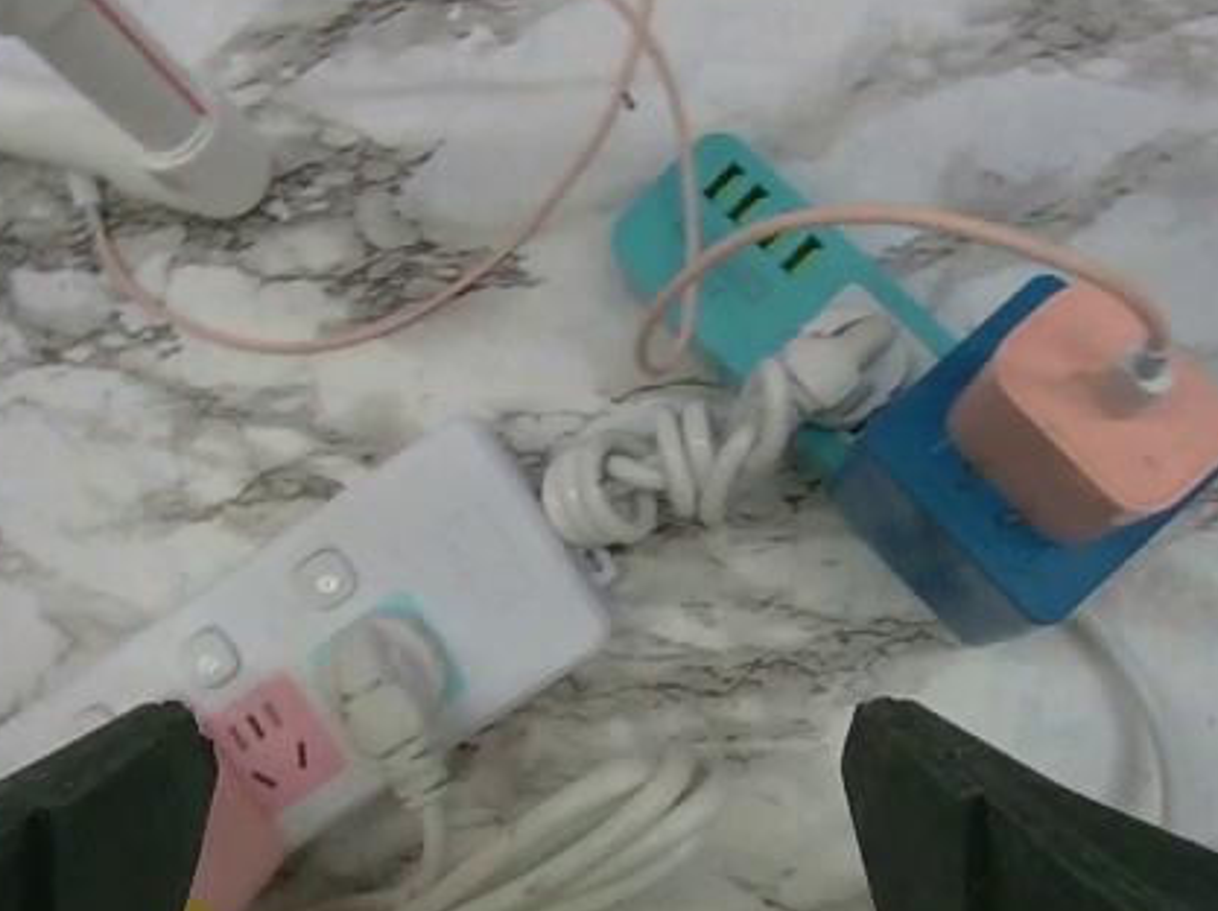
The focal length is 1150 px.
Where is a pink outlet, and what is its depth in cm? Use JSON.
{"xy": [267, 734], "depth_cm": 33.2}
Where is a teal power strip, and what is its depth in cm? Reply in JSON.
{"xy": [781, 281], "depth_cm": 32.1}
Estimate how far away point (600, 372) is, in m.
0.359
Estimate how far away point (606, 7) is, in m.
0.368
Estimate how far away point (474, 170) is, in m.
0.370
